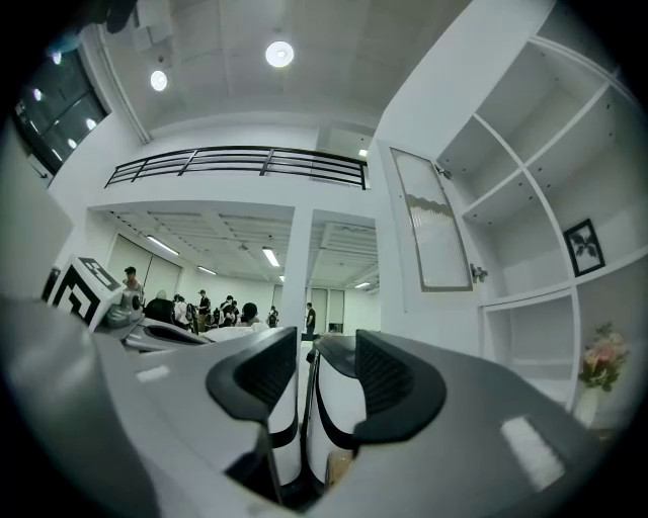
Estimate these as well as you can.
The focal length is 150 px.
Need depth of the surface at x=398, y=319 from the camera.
approx. 43.6 in
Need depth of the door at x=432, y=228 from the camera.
approx. 15.5 in
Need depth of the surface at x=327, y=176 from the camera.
approx. 83.8 in
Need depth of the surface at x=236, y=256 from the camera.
approx. 142.9 in
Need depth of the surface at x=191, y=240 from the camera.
approx. 117.3 in
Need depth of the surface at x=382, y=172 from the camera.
approx. 63.8 in
